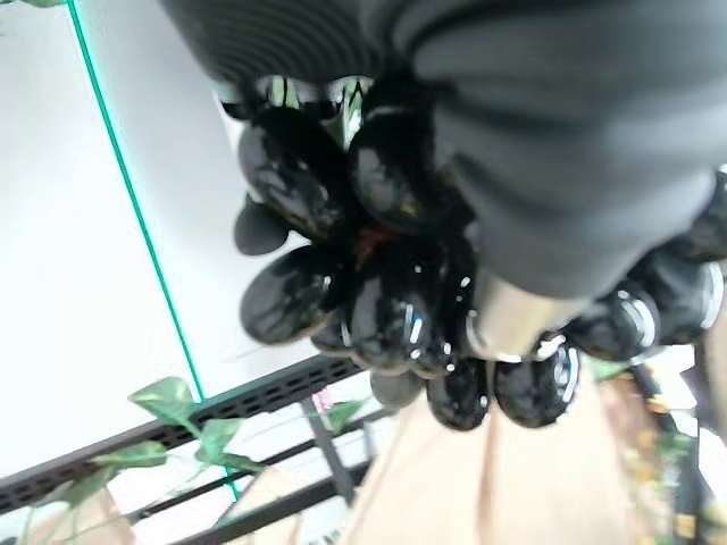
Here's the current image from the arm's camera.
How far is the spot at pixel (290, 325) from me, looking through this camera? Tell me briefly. Close to 85 millimetres.
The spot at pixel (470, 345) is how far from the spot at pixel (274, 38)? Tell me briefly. About 73 millimetres, straight-line.
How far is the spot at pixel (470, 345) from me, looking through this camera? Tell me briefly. 83 millimetres or so.
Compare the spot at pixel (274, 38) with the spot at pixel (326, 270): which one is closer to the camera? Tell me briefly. It looks like the spot at pixel (274, 38) is nearer.
